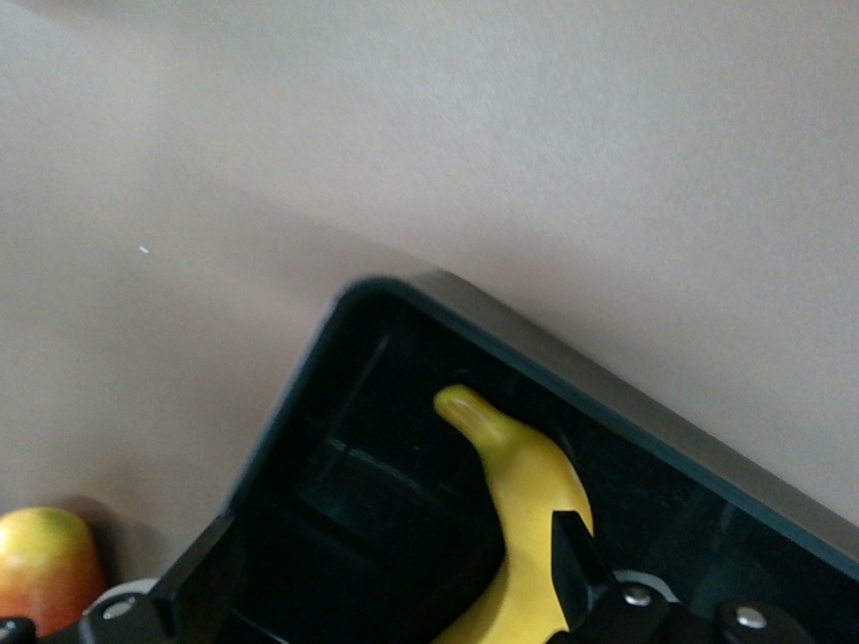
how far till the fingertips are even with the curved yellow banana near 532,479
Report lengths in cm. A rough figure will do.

The curved yellow banana near 532,479: 3 cm.

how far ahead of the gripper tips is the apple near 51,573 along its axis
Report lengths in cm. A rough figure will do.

It's 7 cm.

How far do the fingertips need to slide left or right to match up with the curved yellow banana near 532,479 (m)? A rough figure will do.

Around 0.05 m right.

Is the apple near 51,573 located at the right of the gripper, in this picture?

No.

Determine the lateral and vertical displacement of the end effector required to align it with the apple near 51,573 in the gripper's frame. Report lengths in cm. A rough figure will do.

It's 17 cm left and 6 cm down.

